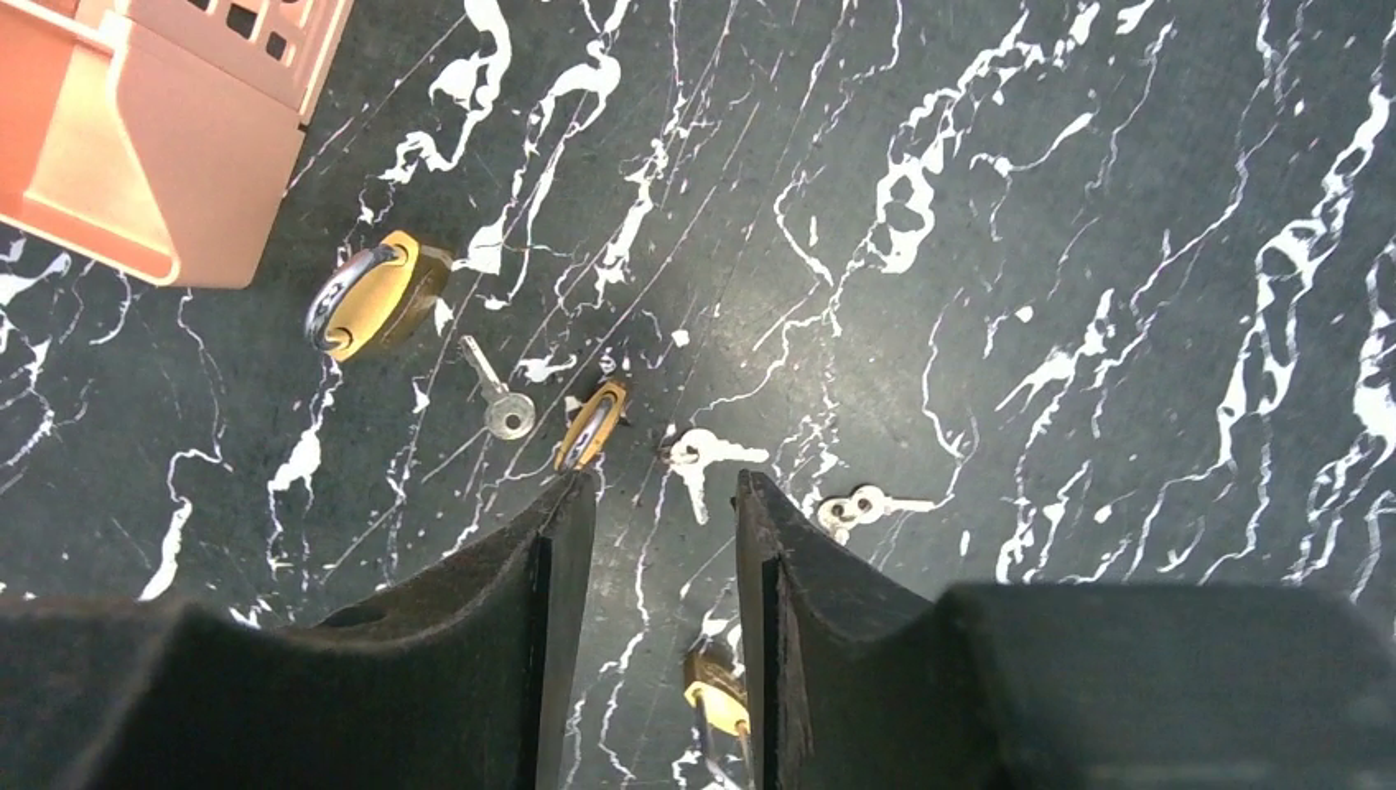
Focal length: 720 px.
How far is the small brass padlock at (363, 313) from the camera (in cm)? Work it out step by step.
Real size ≈ 4.6 cm
Endpoints: (328, 355), (422, 245)
Size in the image = √((422 - 328)² + (355 - 245)²) = 145 px
Distance from the camera = focal length × real size / size in the image = 720 × 4.6 / 145 = 22.8 cm
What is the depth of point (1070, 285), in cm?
28.1
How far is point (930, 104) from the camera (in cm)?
27.0
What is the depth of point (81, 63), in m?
0.25
